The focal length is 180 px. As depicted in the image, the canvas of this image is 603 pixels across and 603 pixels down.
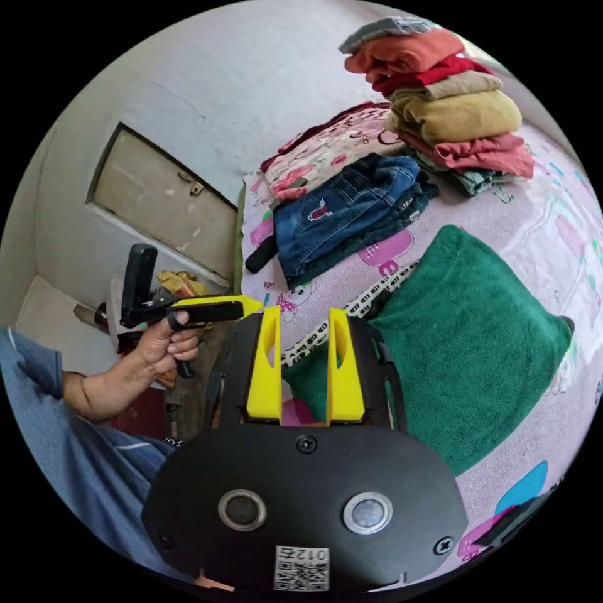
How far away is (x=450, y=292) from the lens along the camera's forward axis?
195 millimetres

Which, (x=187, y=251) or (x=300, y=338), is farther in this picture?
(x=187, y=251)

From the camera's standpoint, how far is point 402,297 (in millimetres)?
226

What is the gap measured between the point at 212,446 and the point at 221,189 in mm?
2107

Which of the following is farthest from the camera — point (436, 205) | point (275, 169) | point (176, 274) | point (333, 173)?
point (176, 274)

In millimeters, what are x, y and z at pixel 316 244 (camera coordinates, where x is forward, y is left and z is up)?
(418, -33, 156)

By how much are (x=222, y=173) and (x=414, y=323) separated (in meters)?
2.038

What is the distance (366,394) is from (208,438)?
6.2 cm

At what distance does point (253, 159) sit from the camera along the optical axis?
135.2 cm

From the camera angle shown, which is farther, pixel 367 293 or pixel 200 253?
pixel 200 253

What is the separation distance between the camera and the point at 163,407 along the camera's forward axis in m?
2.034

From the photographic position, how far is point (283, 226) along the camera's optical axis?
1.835ft

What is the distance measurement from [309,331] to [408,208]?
0.432m

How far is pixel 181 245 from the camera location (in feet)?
5.990

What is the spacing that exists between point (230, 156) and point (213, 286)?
1797 millimetres

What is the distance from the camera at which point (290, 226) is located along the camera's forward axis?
0.542 meters

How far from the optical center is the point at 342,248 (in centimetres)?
44.0

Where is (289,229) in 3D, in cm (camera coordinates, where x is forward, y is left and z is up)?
(53.9, 4.5, 25.4)

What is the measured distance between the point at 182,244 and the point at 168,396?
8.077 ft

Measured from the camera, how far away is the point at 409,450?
1.57 inches

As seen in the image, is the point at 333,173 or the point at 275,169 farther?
the point at 275,169

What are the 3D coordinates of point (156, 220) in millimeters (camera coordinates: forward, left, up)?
(1432, 1660, 984)

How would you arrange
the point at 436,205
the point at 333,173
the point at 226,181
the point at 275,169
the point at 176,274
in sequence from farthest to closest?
the point at 176,274 → the point at 226,181 → the point at 275,169 → the point at 333,173 → the point at 436,205
